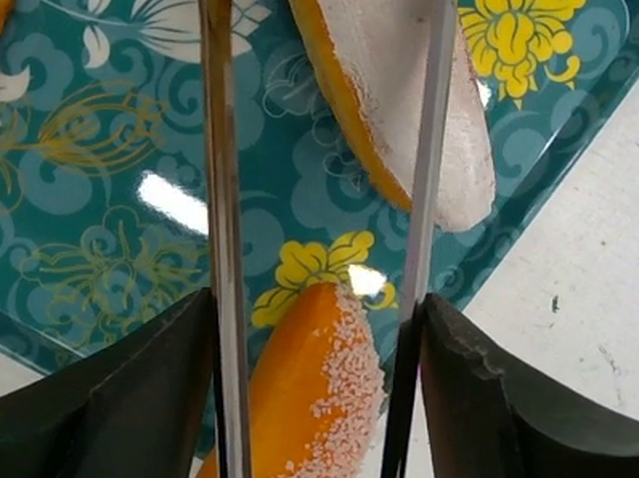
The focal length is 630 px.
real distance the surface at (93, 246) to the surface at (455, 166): 6.1 inches.
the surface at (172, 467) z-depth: 4.6 inches.
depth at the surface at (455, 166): 6.9 inches.
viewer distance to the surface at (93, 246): 10.2 inches.
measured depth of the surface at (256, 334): 10.7 inches.
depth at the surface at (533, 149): 10.2 inches.
